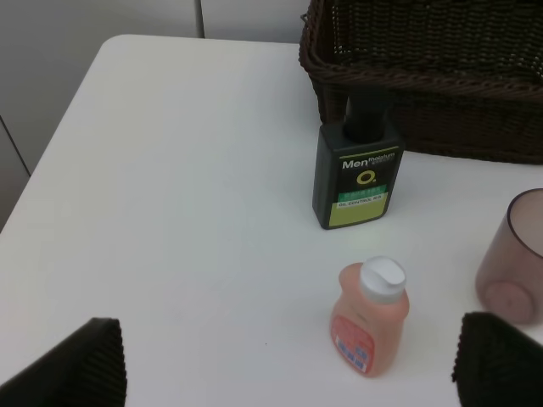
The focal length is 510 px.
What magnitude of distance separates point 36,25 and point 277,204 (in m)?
0.531

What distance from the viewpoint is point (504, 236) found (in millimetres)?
412

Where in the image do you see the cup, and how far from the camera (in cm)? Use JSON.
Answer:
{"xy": [512, 264], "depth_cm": 40.8}

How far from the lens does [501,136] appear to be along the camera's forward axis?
0.555 m

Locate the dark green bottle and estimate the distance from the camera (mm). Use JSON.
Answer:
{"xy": [356, 178], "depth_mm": 478}

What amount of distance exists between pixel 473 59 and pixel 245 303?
1.557 ft

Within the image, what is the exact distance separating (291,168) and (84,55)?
463 millimetres

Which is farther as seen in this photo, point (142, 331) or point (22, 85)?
point (22, 85)

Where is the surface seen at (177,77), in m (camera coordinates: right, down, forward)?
(-0.132, -0.173, 0.691)

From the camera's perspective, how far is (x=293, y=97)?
2.187ft

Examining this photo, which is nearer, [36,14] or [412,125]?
[412,125]

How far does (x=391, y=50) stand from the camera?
2.364 feet

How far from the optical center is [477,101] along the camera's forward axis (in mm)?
520

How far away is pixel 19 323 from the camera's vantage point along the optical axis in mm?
462

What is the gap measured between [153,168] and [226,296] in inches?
7.46

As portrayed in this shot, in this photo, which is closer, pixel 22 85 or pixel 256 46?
pixel 256 46

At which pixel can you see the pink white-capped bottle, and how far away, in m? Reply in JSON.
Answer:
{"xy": [369, 321], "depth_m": 0.381}

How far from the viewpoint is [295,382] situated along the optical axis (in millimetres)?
428

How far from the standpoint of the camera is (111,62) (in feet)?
2.334

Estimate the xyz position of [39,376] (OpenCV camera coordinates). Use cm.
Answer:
(-4.2, 3.0, 9.2)
